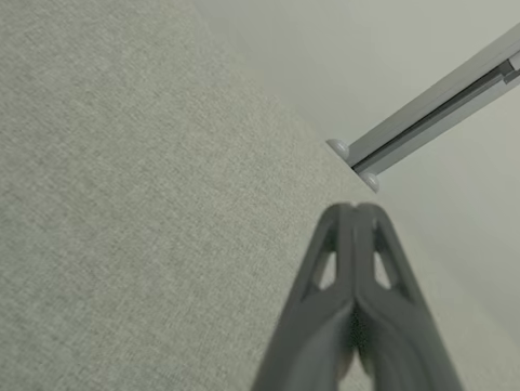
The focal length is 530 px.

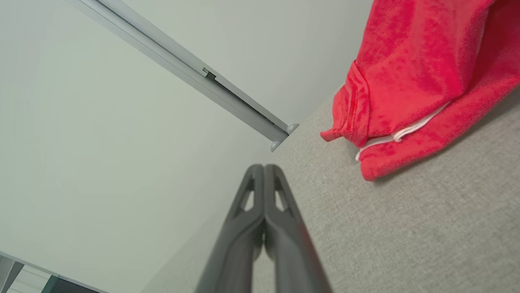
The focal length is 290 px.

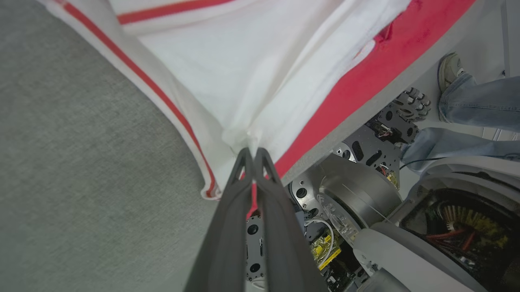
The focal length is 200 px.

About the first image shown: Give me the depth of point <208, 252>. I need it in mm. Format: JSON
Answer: {"result_mm": 260}
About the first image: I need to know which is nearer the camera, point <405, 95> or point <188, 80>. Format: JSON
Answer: {"result": "point <188, 80>"}
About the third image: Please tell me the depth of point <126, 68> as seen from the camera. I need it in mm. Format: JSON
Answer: {"result_mm": 101}
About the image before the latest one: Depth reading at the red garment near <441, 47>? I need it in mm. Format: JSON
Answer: {"result_mm": 192}
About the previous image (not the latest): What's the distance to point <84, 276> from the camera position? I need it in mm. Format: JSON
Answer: {"result_mm": 1152}
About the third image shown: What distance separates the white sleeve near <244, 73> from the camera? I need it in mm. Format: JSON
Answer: {"result_mm": 122}
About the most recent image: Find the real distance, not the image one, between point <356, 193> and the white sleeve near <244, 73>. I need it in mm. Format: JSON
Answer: {"result_mm": 324}
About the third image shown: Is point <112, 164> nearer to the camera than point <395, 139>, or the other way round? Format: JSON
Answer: {"result": "point <112, 164>"}
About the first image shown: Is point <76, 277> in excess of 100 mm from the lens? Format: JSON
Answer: {"result": true}
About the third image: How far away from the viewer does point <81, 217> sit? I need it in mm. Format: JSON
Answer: {"result_mm": 119}
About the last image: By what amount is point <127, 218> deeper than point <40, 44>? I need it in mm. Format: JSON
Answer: {"result_mm": 42}
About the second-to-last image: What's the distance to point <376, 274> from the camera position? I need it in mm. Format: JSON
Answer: {"result_mm": 186}
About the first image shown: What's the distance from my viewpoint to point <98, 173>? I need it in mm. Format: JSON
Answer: {"result_mm": 242}
